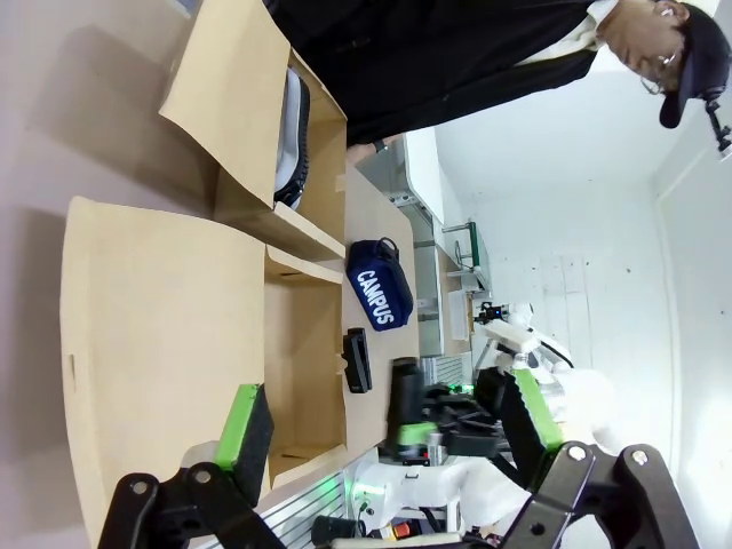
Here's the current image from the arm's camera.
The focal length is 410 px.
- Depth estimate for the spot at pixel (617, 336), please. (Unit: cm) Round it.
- 307 cm
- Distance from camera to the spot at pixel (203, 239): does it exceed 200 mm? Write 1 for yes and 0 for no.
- 1
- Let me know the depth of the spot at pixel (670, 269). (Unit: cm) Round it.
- 297 cm
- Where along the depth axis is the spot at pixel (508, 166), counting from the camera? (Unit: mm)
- 3299 mm
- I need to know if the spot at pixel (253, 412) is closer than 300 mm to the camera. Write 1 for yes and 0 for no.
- 1
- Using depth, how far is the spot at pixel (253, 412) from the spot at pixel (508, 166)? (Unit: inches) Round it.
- 140 in
